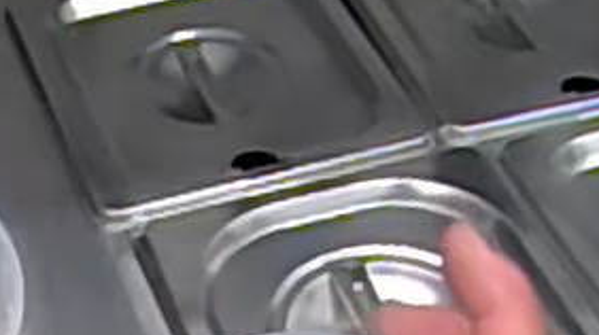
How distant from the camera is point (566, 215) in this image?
25.56 inches

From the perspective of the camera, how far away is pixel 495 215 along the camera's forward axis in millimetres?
616

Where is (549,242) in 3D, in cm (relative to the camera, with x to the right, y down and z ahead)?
(10.5, 3.2, 63.7)

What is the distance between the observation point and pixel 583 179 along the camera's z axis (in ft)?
2.154

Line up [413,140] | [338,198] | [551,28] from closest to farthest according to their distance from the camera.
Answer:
[338,198] → [413,140] → [551,28]

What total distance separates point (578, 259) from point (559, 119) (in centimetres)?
7.8

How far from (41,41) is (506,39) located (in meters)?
0.228

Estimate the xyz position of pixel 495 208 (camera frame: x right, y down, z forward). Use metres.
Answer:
(0.080, 0.017, 0.619)

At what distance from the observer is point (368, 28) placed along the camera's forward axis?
28.78 inches

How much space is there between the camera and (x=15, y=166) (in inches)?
26.10

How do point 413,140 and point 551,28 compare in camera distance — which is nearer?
point 413,140

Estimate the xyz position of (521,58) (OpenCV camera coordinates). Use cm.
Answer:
(10.6, -5.2, 73.1)

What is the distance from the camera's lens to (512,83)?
28.09 inches

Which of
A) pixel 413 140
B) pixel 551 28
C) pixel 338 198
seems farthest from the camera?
pixel 551 28

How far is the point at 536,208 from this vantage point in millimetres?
649

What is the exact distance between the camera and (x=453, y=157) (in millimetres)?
665

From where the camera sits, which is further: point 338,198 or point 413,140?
point 413,140

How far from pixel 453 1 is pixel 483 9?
0.015 metres

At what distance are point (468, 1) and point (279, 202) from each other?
0.202 meters

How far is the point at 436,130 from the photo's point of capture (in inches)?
26.85

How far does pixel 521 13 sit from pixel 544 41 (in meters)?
0.024
